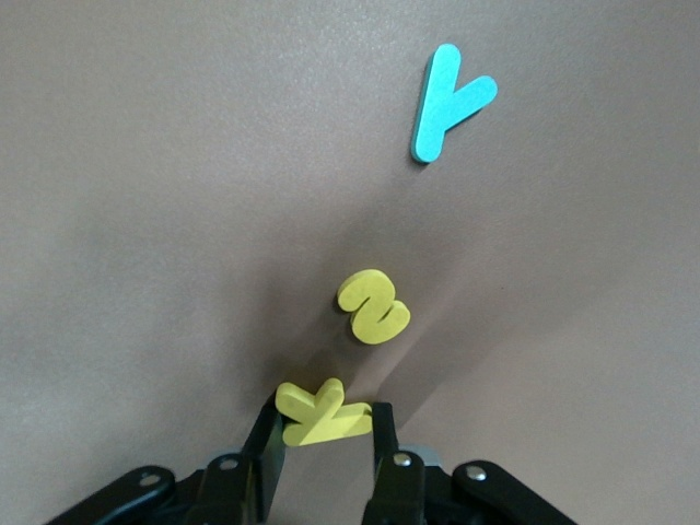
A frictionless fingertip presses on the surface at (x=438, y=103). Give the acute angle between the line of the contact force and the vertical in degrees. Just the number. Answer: 2
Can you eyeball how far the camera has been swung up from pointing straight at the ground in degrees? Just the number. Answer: 14
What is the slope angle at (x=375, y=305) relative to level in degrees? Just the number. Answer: 2
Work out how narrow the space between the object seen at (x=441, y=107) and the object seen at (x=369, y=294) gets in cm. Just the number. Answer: 3.8
